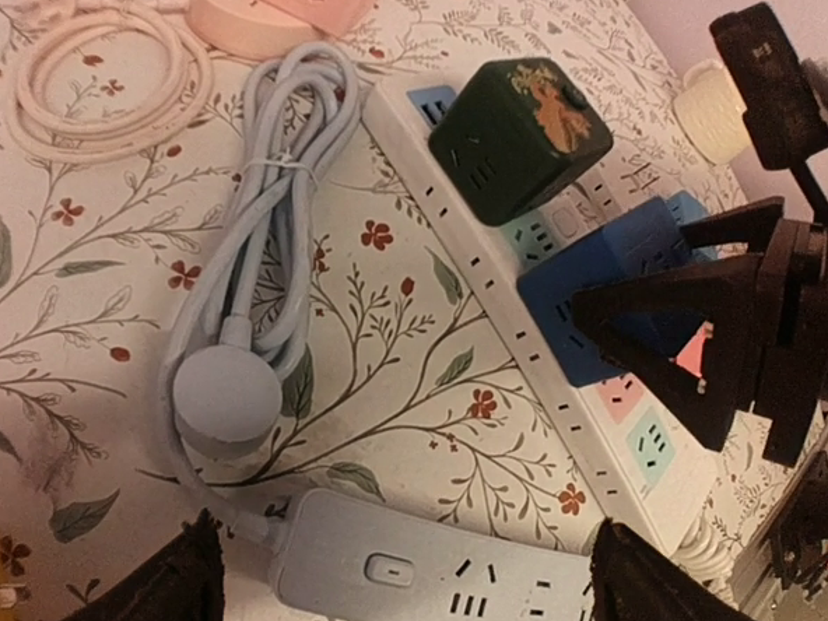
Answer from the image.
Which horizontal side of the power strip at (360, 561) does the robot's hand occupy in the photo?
right
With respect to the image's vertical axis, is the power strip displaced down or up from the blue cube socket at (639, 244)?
down
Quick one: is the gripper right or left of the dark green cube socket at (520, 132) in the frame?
left
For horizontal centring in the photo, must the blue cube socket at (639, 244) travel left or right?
left
